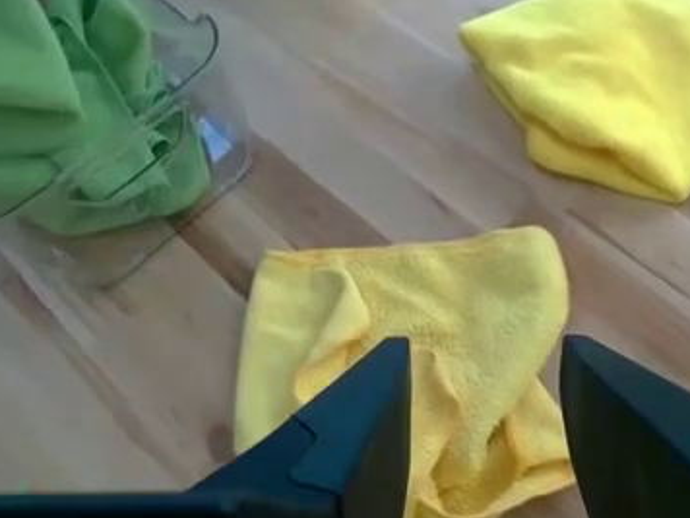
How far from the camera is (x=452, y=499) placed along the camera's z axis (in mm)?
304

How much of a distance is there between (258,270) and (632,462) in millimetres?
340

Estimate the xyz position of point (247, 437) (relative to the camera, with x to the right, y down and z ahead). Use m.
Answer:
(-0.051, 0.096, 0.348)

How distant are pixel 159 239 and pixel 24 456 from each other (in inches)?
5.82

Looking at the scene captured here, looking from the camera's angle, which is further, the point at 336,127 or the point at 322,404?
the point at 336,127

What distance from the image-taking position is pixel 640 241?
14.48 inches

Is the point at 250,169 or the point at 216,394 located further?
the point at 250,169

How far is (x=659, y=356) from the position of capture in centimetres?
33.6

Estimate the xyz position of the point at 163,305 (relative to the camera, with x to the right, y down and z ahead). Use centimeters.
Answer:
(-11.1, 2.9, 41.3)

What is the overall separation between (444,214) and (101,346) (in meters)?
0.227

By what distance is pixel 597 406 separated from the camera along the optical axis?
82 mm

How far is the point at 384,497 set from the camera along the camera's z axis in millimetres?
79

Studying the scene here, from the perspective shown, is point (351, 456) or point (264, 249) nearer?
point (351, 456)

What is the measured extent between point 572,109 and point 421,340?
0.555 feet

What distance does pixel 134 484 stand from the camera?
367 mm

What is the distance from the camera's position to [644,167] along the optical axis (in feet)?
1.197

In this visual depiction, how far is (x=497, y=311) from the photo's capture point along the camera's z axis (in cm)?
35.1
